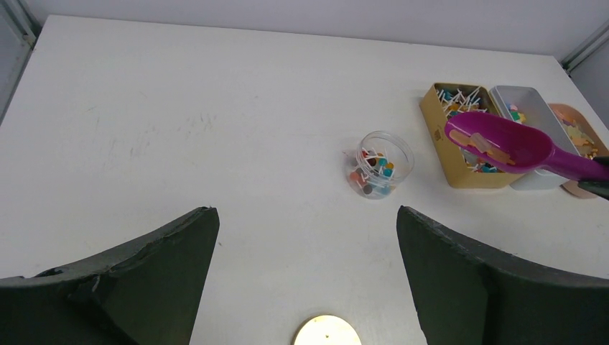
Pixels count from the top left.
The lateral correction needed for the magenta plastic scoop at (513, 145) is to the right.
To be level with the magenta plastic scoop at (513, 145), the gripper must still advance 189 millimetres.
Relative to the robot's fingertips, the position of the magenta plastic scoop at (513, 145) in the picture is higher.
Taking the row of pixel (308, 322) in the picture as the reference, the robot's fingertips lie above it.
